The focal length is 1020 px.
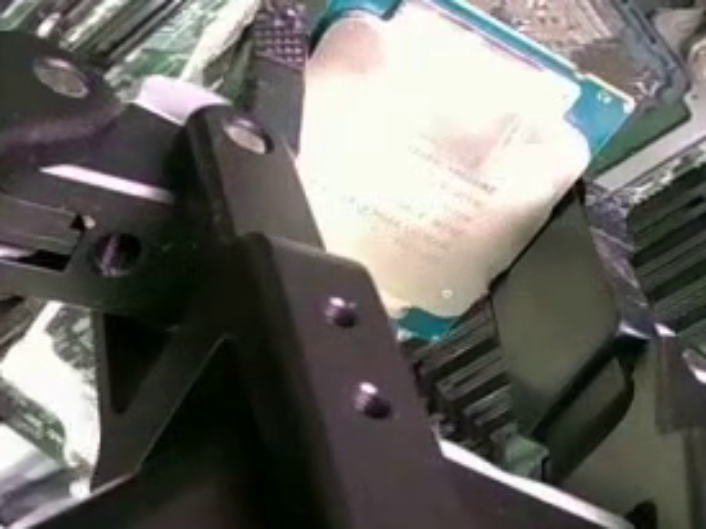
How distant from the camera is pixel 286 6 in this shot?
13.9cm

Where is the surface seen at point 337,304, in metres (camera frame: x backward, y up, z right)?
(-0.086, -0.003, -0.001)

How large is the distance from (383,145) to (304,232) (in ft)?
0.150

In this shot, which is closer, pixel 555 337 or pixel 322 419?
pixel 322 419

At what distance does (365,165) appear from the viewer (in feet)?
0.475

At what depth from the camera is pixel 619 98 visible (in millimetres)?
143

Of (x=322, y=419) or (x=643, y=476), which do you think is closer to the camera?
(x=322, y=419)

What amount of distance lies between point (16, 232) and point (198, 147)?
20 mm

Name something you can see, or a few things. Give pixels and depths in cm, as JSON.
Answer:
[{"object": "cpu", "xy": [450, 147], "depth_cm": 14.4}]

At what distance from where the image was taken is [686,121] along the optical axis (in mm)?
191

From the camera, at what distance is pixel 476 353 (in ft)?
0.734

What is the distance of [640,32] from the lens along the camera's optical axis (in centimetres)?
18.0

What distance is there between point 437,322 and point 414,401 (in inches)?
3.30

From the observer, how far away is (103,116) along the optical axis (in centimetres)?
10.3

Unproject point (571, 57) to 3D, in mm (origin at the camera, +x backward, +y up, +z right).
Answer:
(-182, 37, 39)

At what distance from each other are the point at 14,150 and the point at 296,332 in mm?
33

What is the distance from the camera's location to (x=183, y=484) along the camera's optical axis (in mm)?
73
